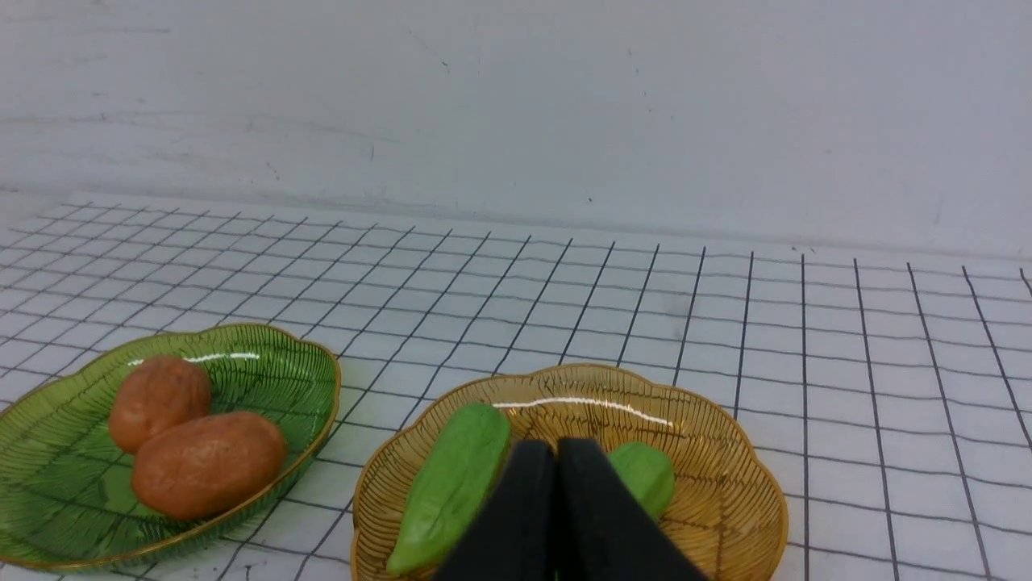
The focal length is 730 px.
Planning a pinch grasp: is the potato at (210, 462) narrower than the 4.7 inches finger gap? yes
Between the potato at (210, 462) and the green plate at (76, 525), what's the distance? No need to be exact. The actual distance between the potato at (210, 462) and the green plate at (76, 525) is close to 5 inches.
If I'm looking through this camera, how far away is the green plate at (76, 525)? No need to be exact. The green plate at (76, 525) has a depth from the camera of 19 inches.
